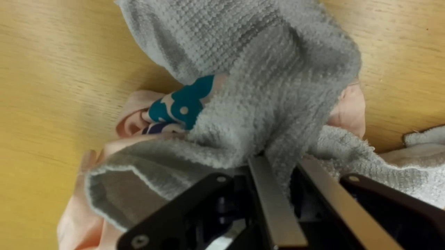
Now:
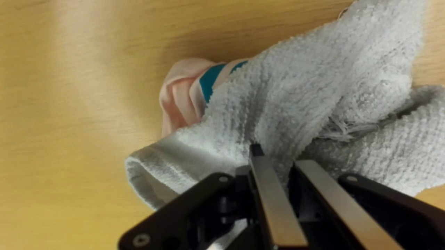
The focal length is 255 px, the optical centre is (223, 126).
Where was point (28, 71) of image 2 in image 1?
out of view
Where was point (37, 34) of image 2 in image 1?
out of view
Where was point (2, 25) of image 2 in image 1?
out of view
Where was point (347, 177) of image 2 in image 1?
on the gripper
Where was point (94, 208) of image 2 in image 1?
out of view
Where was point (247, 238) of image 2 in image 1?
on the gripper
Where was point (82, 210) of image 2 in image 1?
out of view
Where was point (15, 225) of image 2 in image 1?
out of view
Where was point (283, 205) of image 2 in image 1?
on the gripper
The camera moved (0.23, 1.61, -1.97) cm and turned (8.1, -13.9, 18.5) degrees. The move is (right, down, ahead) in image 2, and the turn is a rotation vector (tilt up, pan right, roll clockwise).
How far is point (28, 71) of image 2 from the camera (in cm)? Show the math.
Same point in image 1: out of view, so can't triangulate
Depth by eye ≈ 26.9 cm
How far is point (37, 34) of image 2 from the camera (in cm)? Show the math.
Same point in image 1: out of view, so can't triangulate
Depth by eye ≈ 24.7 cm
